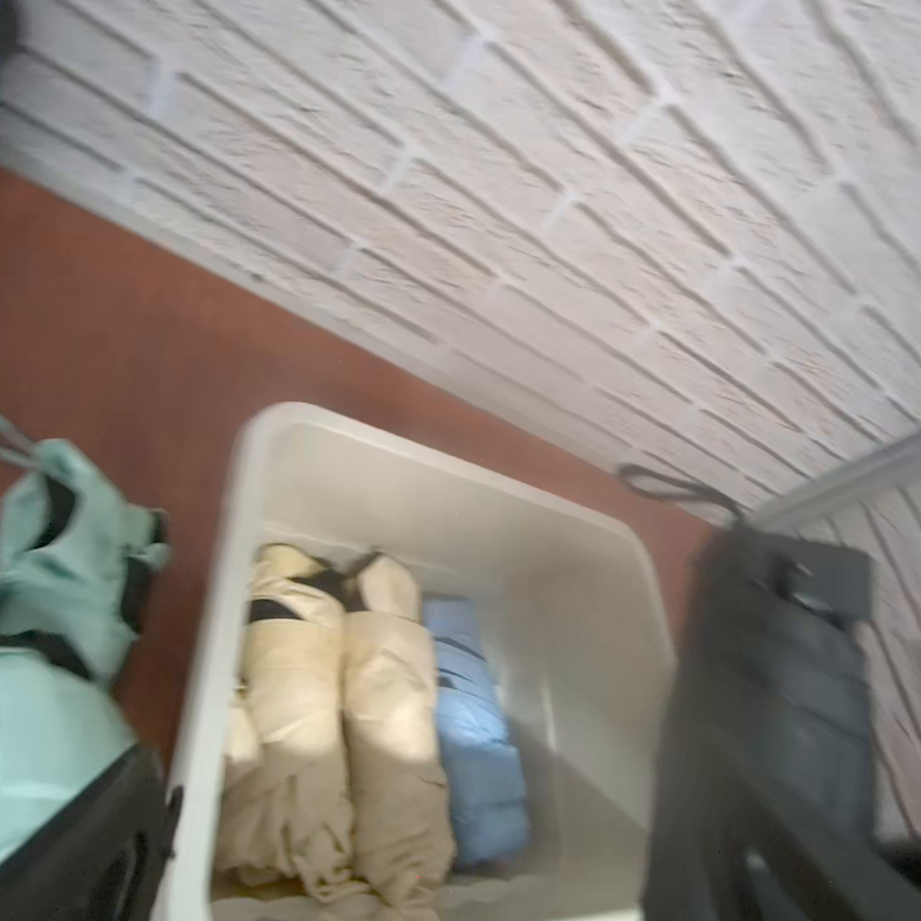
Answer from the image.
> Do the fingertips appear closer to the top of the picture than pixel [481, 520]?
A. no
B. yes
A
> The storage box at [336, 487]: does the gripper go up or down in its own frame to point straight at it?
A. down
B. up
A
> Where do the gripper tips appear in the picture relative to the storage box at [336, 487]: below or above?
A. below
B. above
A
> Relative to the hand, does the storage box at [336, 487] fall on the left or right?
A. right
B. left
B
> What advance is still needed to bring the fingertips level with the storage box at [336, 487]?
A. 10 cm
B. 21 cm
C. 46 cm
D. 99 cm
B
